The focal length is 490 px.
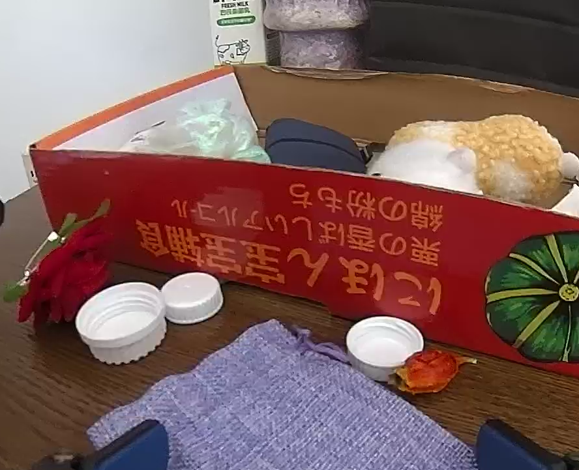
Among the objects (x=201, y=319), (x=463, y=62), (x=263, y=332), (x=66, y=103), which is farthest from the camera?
(x=66, y=103)

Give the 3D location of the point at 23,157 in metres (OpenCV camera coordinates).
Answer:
(-0.715, -0.233, 1.161)

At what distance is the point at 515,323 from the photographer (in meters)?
0.17

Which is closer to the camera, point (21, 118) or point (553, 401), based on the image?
point (553, 401)

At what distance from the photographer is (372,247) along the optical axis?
18.1cm

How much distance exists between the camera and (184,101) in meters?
0.38

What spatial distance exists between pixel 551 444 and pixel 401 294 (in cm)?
8.2

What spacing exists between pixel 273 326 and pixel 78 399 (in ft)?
0.29

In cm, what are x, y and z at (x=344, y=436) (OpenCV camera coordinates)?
(1.8, 6.5, 14.7)

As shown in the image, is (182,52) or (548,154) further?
(182,52)

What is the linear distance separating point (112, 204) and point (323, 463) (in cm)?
16.9

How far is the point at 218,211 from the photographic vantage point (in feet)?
0.68

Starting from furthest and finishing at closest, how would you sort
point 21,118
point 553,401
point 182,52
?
point 21,118 → point 182,52 → point 553,401

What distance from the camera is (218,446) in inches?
5.75

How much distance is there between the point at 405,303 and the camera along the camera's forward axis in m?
0.19

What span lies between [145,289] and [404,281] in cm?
11.4

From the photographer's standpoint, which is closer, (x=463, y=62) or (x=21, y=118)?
(x=463, y=62)

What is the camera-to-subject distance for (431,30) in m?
0.45

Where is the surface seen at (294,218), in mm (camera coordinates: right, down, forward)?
(2, -6, 191)

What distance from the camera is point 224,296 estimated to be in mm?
231

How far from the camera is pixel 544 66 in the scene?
40.3 cm

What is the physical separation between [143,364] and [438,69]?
1.341 ft

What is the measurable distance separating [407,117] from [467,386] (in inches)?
10.22
